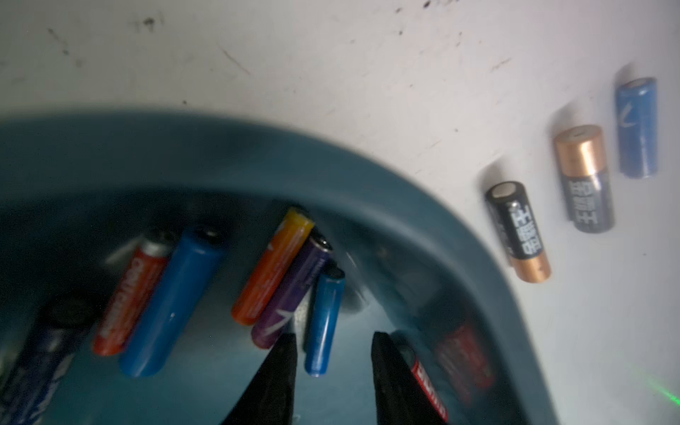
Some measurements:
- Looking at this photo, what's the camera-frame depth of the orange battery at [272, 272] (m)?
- approx. 0.084m
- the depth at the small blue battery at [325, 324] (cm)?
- approx. 9.4cm
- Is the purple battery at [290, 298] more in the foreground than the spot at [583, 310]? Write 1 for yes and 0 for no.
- 1
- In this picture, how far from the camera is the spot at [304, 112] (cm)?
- approx. 8.0cm
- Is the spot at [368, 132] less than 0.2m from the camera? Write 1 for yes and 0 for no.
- 1
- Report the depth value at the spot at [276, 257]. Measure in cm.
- approx. 8.3cm
